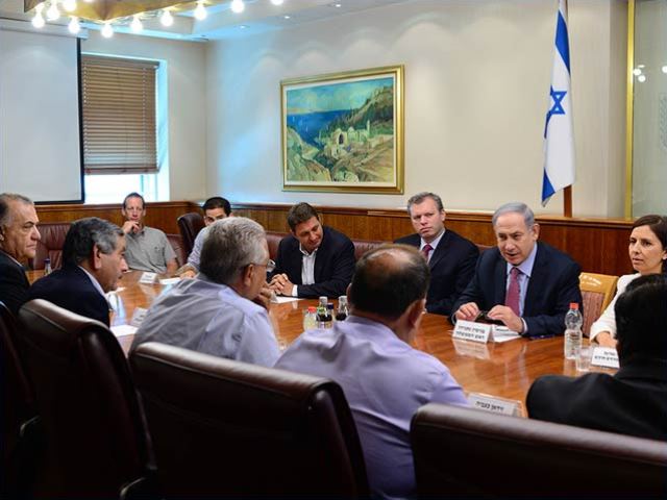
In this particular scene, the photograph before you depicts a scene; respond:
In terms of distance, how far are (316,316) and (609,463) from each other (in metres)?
2.52

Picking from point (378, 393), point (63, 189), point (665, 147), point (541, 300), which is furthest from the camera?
point (63, 189)

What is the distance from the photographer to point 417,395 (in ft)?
5.61

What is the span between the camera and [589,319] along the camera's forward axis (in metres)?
4.00

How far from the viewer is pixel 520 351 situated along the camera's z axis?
3.04 m

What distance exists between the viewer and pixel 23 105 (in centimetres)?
786

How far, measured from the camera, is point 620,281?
12.3ft

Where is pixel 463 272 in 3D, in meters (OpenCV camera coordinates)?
(0.77, 0.13, 4.55)

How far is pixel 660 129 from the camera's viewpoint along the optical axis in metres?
5.64

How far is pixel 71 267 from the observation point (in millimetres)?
3158

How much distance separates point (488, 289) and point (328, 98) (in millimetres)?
4348

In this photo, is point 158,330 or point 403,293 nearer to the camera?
point 403,293

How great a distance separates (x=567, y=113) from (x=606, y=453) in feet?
16.0

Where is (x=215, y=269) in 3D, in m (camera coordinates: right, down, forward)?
(-0.39, 0.06, 2.51)

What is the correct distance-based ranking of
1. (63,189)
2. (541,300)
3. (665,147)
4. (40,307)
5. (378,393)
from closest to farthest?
(378,393) < (40,307) < (541,300) < (665,147) < (63,189)

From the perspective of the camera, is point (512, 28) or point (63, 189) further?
point (63, 189)

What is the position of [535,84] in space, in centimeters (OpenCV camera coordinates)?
(164, -134, 620)

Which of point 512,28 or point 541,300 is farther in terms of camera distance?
point 512,28

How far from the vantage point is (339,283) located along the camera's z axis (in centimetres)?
475

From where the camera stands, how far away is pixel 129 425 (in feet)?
6.75

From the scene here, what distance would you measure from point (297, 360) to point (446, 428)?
72 centimetres

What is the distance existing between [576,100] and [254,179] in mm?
4041

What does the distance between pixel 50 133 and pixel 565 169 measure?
534 centimetres
